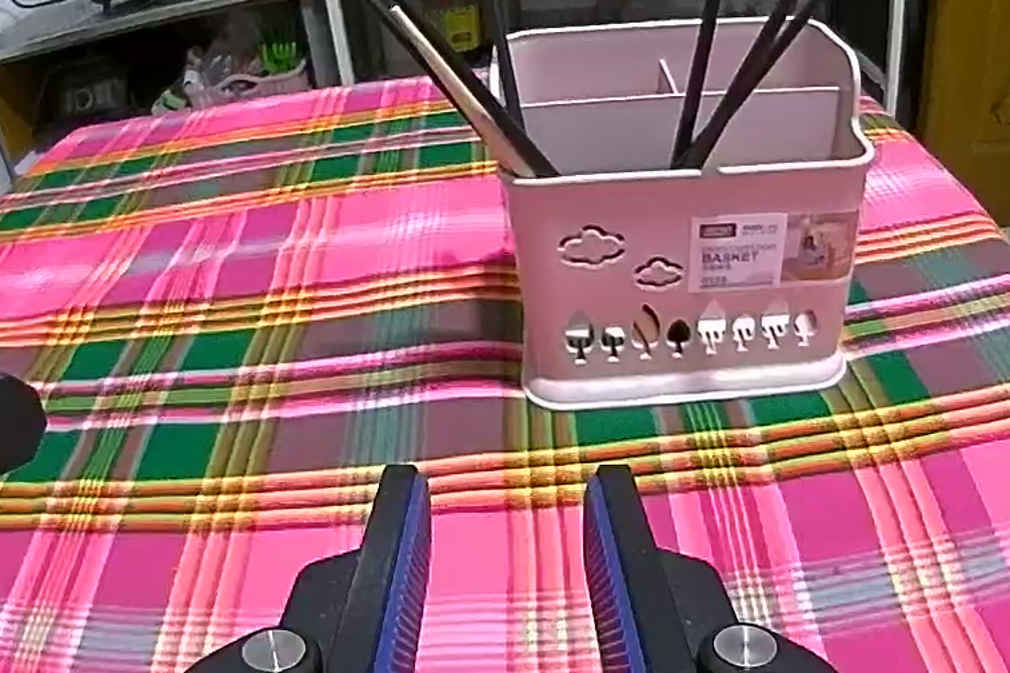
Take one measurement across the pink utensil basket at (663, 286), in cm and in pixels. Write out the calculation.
Real size ≈ 14.0 cm
Opposite edges: (510, 222), (862, 199)
Size in the image = √((862 - 510)² + (222 - 199)²) = 353 px
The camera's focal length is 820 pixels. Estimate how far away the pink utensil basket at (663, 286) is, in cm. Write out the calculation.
Depth = focal length × real size / size in the image = 820 × 14.0 / 353 = 32.5 cm
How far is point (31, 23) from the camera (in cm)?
139.9
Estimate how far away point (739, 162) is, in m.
0.341
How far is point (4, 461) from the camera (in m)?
0.137
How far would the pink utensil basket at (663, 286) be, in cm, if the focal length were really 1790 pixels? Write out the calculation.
Depth = focal length × real size / size in the image = 1790 × 14.0 / 353 = 71.0 cm
